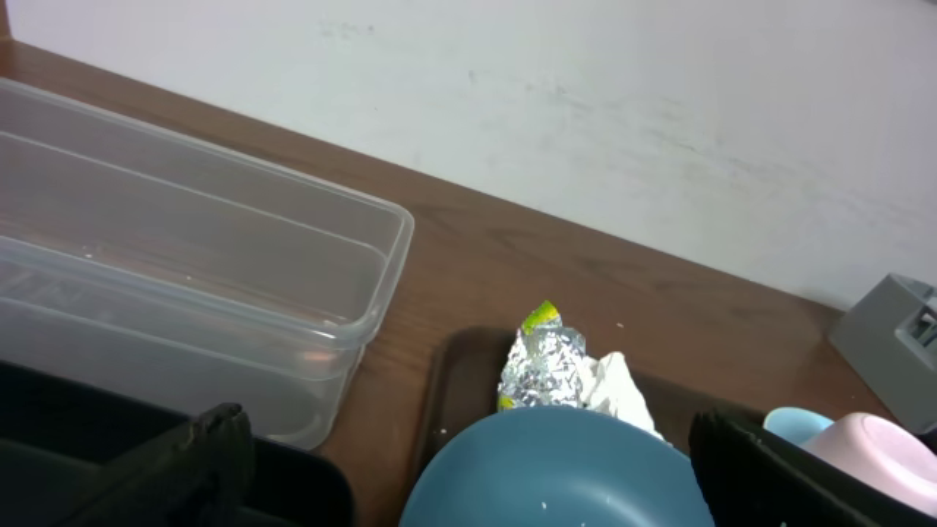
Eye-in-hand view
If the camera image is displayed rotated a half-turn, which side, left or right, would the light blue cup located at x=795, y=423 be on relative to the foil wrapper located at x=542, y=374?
left
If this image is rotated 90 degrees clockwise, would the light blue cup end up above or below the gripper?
below
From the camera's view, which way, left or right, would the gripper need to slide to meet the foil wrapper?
right
